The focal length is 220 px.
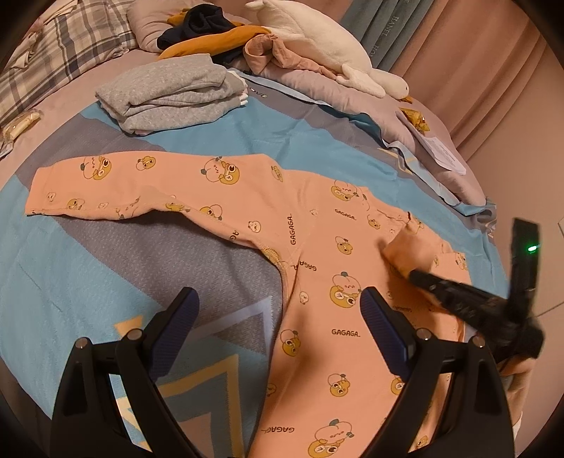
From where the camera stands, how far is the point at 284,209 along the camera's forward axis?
0.249 m

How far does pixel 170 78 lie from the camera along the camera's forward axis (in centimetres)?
23.9

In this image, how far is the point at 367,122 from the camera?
18.90 inches

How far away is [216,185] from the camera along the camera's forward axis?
0.239m

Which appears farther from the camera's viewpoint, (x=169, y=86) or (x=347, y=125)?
(x=347, y=125)

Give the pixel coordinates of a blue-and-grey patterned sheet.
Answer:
[88, 282]

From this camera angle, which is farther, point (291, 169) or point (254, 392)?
point (291, 169)

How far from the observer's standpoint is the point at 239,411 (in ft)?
0.412

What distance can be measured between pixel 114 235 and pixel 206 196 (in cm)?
10.9

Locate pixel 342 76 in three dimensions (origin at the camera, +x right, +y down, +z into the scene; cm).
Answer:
(19.6, -51.1, 56.3)

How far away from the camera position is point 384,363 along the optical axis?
0.612 feet

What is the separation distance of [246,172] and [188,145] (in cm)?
10.0

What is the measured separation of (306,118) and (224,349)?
1.436 feet

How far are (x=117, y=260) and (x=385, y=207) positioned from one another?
0.386 metres

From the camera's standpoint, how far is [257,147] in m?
0.303

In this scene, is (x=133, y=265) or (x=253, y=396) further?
(x=133, y=265)

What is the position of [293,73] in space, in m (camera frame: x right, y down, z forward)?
(0.028, -0.428, 0.477)

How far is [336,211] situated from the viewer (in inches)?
11.45
